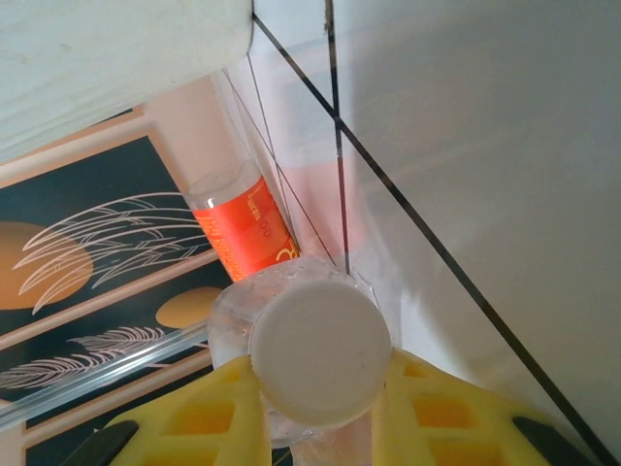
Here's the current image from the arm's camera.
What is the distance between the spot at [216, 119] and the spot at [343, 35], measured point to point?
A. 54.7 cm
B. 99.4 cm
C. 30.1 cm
A
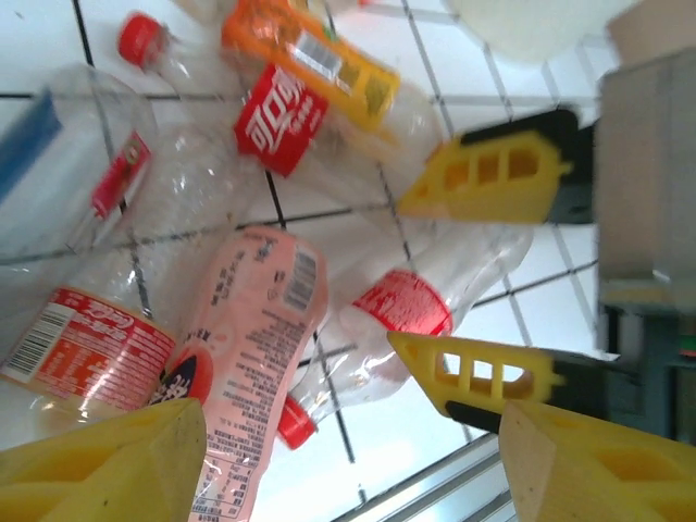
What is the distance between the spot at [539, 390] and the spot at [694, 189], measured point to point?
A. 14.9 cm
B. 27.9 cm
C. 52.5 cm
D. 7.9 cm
D
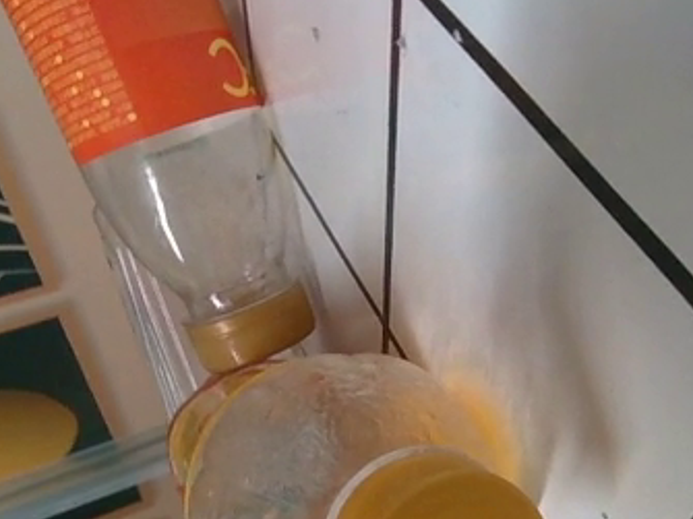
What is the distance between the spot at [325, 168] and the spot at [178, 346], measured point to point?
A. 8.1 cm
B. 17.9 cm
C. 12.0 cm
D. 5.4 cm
C
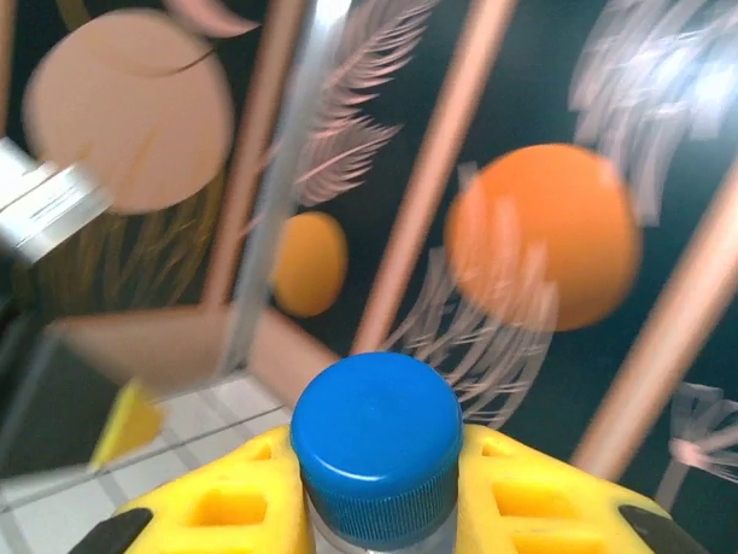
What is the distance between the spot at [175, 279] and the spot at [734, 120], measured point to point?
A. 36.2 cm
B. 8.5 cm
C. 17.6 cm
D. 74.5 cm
D
